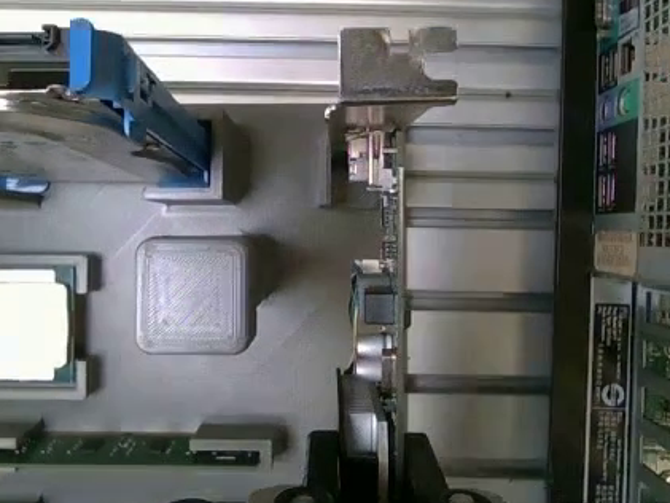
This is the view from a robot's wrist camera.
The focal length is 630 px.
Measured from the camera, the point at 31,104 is 140 millimeters away.
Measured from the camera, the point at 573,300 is 277 millimeters away.
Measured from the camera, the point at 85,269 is 276 millimeters away.
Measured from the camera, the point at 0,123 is 155 millimeters away.
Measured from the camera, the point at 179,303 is 148 millimeters away.
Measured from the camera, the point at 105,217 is 285 millimeters away.
